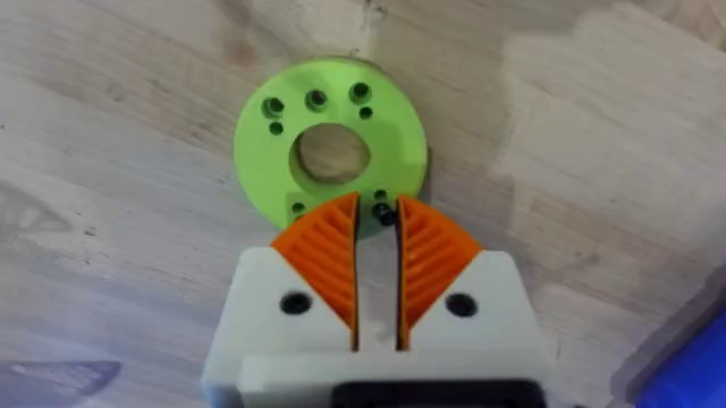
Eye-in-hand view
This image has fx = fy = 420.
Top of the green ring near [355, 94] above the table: 2 centimetres.
